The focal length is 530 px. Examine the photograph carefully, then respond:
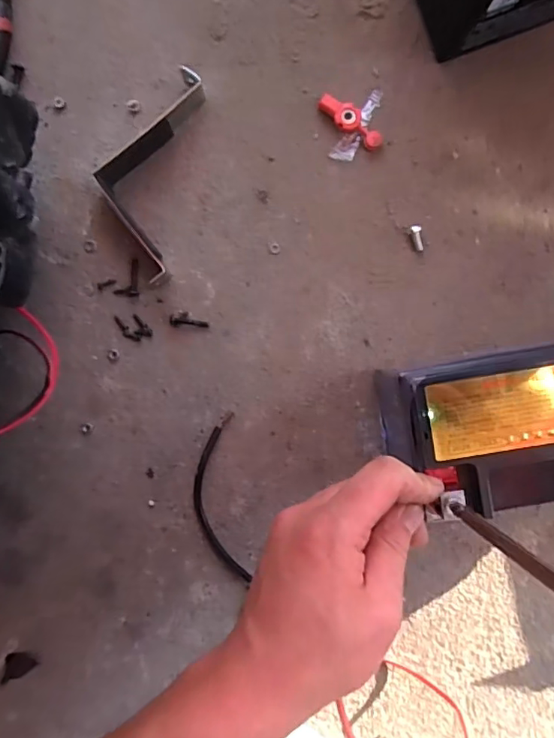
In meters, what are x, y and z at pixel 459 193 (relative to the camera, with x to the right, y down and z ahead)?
(0.122, -0.118, 0.353)

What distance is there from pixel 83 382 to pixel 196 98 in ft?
0.665

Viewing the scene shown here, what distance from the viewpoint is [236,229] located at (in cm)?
35.6

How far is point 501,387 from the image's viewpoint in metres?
0.273

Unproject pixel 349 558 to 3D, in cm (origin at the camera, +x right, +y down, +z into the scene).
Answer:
(3.2, 8.4, 23.4)

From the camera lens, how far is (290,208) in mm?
353

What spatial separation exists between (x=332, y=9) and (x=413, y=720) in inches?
19.23

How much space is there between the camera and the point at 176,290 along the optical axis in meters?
0.356

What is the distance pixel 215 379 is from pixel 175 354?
3.2 cm

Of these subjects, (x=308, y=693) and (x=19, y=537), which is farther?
(x=19, y=537)

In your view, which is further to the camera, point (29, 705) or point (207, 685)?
point (29, 705)

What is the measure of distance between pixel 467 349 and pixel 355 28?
0.223 m

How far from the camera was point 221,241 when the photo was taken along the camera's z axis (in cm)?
35.6

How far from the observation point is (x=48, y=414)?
1.188 feet

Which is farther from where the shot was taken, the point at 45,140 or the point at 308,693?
the point at 45,140

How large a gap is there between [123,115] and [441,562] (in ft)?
1.228

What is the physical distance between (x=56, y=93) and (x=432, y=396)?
302 mm

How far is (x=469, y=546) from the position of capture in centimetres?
36.6

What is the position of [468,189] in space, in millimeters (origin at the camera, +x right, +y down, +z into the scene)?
(129, -121, 353)

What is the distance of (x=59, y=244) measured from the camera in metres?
0.353

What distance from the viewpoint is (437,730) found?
0.373m
